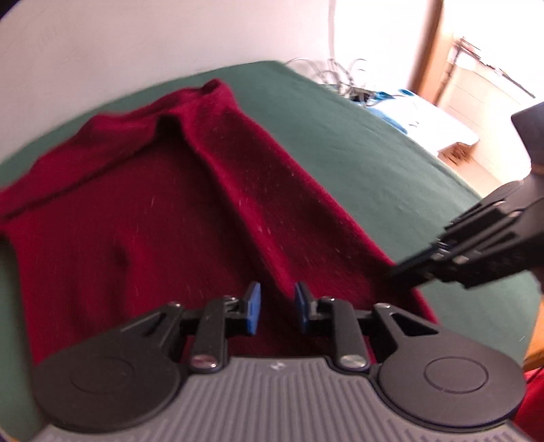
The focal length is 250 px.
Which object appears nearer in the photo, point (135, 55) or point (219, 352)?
point (219, 352)

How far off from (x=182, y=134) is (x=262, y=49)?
0.450 m

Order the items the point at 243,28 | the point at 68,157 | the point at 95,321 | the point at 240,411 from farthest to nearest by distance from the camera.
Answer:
the point at 243,28 > the point at 68,157 > the point at 95,321 > the point at 240,411

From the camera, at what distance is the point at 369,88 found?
0.912 m

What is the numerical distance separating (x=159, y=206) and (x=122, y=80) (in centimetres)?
42.6

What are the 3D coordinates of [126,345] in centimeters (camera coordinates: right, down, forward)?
(-4.4, 3.5, 5.8)

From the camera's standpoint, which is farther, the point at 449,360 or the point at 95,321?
the point at 95,321

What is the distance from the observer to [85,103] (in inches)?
15.54

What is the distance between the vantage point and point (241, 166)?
27.4 cm

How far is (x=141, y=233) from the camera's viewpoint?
8.63 inches

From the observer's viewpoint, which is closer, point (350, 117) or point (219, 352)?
point (219, 352)

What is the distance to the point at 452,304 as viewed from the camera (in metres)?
0.207

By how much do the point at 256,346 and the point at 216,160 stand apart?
0.208 metres

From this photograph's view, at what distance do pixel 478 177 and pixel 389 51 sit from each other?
1.413 metres

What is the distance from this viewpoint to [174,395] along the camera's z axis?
1.75 inches

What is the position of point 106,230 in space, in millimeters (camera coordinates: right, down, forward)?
(-177, 3, 216)

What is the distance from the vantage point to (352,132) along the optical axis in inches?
15.10

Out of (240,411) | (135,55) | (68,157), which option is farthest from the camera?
(135,55)

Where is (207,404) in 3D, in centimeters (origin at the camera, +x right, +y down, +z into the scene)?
(-1.5, 3.8, 4.3)

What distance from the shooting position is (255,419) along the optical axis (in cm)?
4.0

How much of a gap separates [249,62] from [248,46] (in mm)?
48

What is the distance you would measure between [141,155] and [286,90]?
32.2 centimetres

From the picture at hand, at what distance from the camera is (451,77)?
42.17 inches
